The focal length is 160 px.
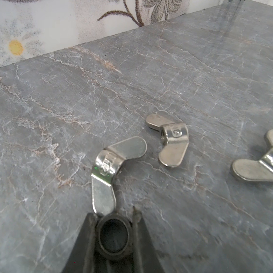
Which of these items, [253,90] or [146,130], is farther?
[253,90]

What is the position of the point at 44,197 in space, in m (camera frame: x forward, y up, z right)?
(0.105, -0.039, -0.062)

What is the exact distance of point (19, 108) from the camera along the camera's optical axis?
0.15 meters

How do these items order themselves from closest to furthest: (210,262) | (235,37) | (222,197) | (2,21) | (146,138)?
(210,262) < (222,197) < (146,138) < (2,21) < (235,37)

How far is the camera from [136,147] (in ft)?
0.38

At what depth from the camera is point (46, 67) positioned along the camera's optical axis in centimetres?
19.1

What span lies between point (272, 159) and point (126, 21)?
0.977ft

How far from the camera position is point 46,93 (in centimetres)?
16.5

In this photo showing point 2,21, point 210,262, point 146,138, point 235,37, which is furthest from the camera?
point 235,37

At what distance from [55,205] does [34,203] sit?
0.048 feet

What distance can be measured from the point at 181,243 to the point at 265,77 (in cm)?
20.1

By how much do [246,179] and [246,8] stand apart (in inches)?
14.86

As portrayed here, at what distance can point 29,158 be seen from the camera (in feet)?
0.39

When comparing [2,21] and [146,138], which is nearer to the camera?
[146,138]

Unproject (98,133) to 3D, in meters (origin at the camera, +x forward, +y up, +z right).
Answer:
(0.140, 0.002, -0.033)

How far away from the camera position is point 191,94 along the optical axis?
0.18 m

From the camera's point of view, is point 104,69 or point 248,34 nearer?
point 104,69

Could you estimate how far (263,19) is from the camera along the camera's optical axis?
0.32m

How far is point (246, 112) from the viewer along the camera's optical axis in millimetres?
172

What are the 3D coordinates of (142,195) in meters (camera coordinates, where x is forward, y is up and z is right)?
(0.115, -0.037, 0.003)

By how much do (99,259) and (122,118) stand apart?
101mm

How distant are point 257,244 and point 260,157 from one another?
0.06 metres

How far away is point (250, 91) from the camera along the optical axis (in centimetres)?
19.1
